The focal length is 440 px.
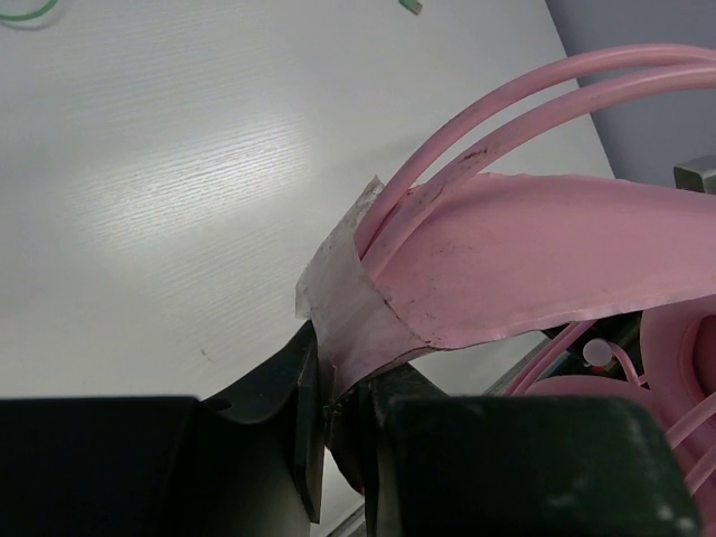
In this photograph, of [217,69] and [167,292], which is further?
[217,69]

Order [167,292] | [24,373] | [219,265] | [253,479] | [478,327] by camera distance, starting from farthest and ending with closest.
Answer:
[219,265] → [167,292] → [24,373] → [478,327] → [253,479]

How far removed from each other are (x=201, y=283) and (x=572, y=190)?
1.038 feet

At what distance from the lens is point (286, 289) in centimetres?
39.6

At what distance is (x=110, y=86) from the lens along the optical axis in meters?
0.345

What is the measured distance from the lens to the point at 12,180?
1.003 feet

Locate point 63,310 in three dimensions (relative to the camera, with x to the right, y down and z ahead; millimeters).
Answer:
(-213, 25, 310)

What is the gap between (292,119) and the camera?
1.387 ft

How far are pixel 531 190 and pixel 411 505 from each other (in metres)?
0.089

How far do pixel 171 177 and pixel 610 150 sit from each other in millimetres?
666

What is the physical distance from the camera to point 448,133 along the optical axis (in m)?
0.103

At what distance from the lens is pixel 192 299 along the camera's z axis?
1.165ft

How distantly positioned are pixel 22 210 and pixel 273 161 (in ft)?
0.644

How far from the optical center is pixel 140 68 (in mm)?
359

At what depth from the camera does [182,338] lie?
0.347m

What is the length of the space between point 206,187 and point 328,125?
142 millimetres

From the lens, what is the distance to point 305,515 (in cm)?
8.3

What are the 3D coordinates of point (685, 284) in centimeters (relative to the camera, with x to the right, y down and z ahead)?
(6.5, 0.2, 8.7)

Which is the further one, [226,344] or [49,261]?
[226,344]

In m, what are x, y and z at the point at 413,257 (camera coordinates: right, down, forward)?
(0.012, -0.004, 0.097)

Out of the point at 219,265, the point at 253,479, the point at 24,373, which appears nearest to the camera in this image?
the point at 253,479

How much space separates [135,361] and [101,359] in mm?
23

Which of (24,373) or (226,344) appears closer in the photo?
(24,373)
